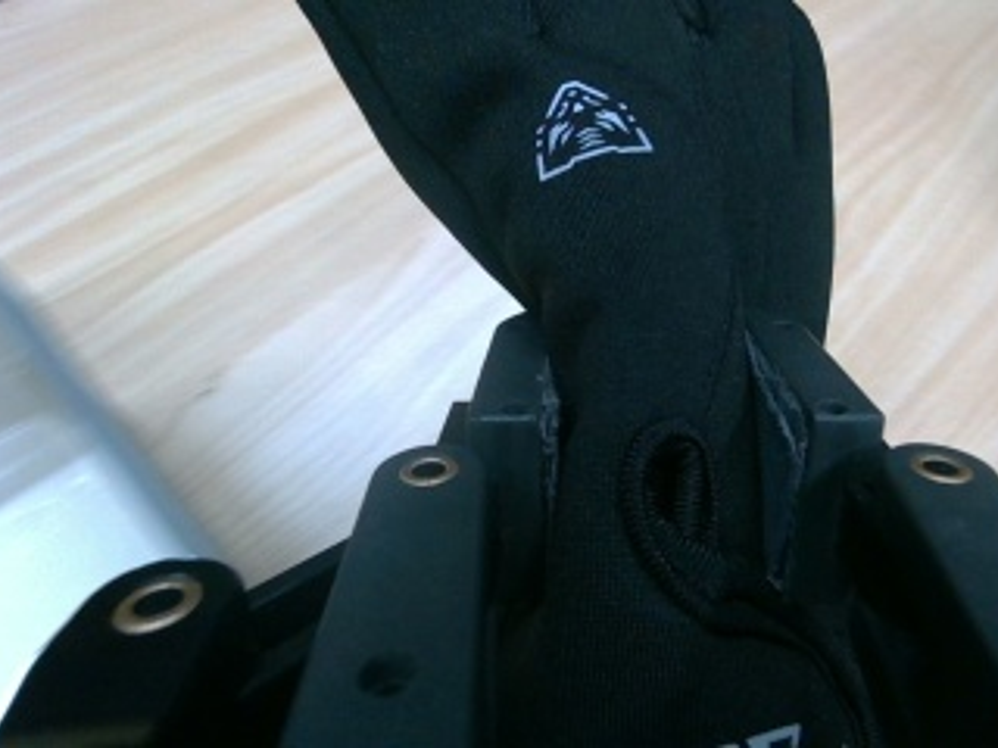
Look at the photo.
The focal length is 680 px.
sensor-to-small white three-cornered logo distance: 9.9 cm
the small white three-cornered logo width, estimated: 1.5 cm
Euclidean distance the small white three-cornered logo seen at (591,129) to the glove seen at (668,235): 2.0 cm
